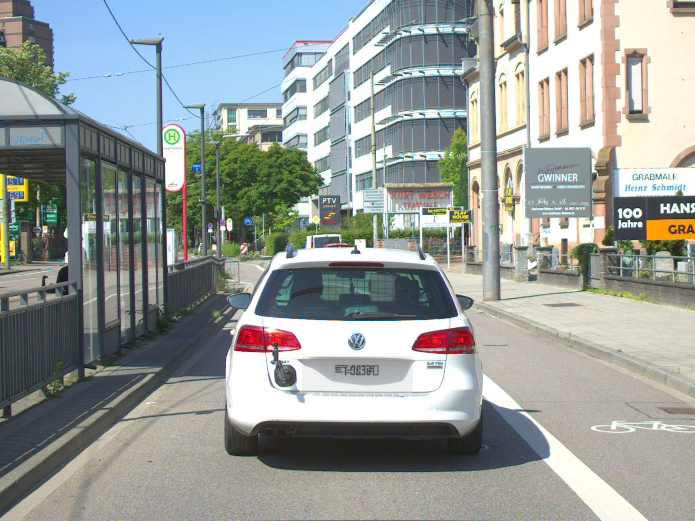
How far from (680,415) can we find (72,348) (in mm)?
5591

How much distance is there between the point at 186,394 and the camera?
14.6 meters

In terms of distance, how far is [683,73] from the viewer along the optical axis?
47016 mm

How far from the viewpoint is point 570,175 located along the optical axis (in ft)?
156

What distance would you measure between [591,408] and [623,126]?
3448 centimetres

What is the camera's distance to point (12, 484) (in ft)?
28.5

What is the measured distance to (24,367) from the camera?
39.1 ft

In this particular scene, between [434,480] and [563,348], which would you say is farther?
[563,348]

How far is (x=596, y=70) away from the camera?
50206 mm

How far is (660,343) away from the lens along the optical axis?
19546 millimetres

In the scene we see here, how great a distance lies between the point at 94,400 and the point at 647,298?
19.5m

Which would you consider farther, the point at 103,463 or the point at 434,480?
the point at 103,463

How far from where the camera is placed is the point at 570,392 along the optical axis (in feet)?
48.6

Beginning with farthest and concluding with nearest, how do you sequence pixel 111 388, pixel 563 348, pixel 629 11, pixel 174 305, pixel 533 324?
pixel 629 11, pixel 533 324, pixel 174 305, pixel 563 348, pixel 111 388

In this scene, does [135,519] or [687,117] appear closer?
[135,519]

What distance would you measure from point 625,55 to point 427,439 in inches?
1562

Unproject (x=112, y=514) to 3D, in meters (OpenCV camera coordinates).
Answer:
(-1.30, 1.40, 8.27)

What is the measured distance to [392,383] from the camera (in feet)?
29.7

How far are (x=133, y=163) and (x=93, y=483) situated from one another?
9081mm

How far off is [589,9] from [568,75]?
3.87 m

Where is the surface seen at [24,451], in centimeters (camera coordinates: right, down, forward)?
(-215, 127, 996)

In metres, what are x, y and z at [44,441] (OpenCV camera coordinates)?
(-2.15, 1.28, 10.59)

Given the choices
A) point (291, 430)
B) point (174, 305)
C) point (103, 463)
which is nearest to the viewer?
point (291, 430)
